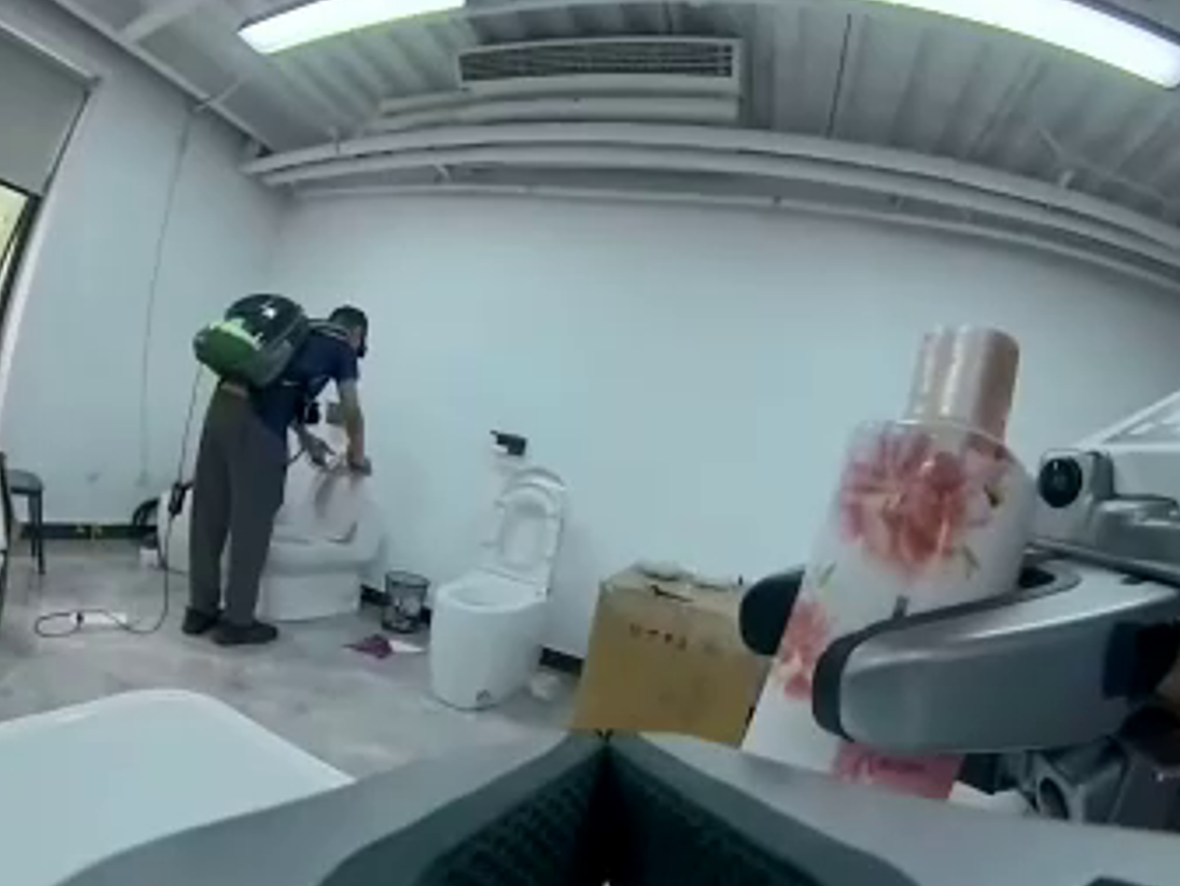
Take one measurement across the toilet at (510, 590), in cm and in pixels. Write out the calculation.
Real size ≈ 43.0 cm
Endpoints: (452, 580), (549, 597)
Size in pixels = √((549 - 452)² + (597 - 580)²) = 98 px
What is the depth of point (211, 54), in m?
2.219
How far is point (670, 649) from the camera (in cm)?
163.9
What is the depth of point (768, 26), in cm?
174.2
